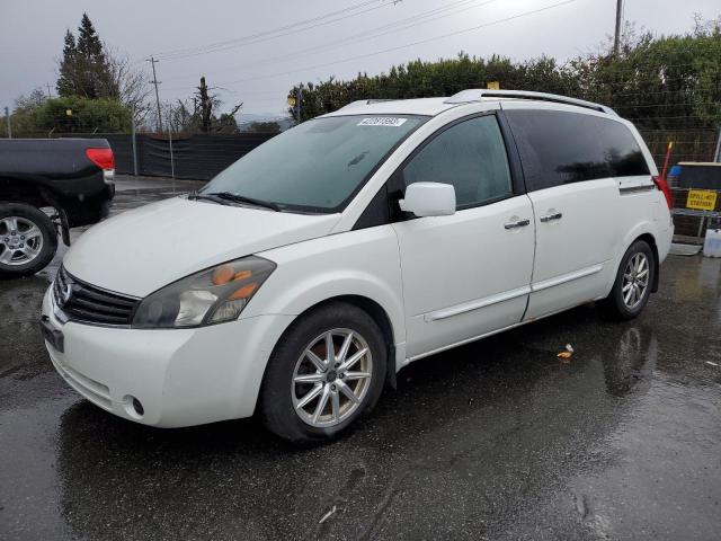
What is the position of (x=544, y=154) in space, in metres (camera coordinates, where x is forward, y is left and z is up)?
(4.09, -1.23, 0.77)

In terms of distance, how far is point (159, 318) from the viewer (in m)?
2.62

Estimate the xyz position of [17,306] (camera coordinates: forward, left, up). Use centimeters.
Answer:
(546, 306, -32)

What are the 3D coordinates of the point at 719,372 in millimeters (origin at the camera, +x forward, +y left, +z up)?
(4117, -2414, -686)

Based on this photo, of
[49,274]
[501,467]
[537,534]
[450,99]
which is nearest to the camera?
[537,534]

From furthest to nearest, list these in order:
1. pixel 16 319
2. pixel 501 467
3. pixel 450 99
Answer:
pixel 16 319 > pixel 450 99 > pixel 501 467

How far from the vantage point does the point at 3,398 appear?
3.59 meters

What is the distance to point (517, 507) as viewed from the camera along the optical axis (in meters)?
2.56

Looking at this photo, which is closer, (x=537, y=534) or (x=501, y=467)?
(x=537, y=534)

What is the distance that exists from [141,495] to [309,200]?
64.1 inches

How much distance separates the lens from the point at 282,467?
113 inches

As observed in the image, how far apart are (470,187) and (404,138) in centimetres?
53

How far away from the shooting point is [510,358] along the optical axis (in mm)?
4246

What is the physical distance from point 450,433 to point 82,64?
46.7m

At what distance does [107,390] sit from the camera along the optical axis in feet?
8.93

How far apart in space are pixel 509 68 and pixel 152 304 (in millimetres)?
11811

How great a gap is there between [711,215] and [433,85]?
7562 millimetres

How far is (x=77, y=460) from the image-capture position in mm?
2908

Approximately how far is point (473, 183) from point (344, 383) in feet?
4.80

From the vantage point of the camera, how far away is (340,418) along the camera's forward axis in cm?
307

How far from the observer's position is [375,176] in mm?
3230

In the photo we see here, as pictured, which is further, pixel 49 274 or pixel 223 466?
pixel 49 274

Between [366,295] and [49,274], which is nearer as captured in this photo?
[366,295]
